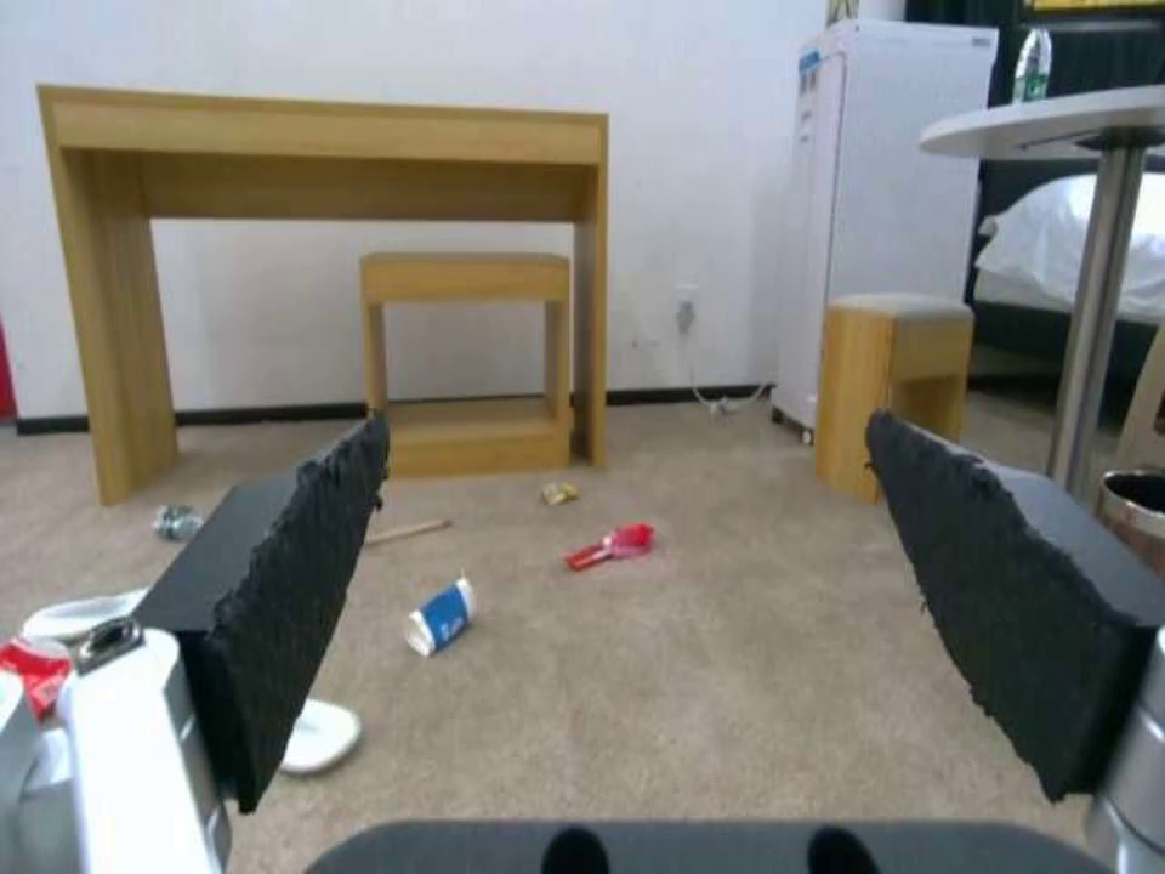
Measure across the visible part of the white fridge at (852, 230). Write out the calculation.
Real span ≈ 63.0 cm
Edges: (782, 223), (970, 244)
Span in pixels = sqrt((970 - 782)^2 + (244 - 223)^2) = 189 px
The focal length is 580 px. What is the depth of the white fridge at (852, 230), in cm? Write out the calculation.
Depth = focal length * real span / span in pixels = 580 * 63.0 / 189 = 193.3 cm
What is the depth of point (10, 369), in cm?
195.6
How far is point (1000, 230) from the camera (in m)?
2.528
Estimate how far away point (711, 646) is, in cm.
107.0
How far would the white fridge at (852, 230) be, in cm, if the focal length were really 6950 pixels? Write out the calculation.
Depth = focal length * real span / span in pixels = 6950 * 63.0 / 189 = 2316.7 cm
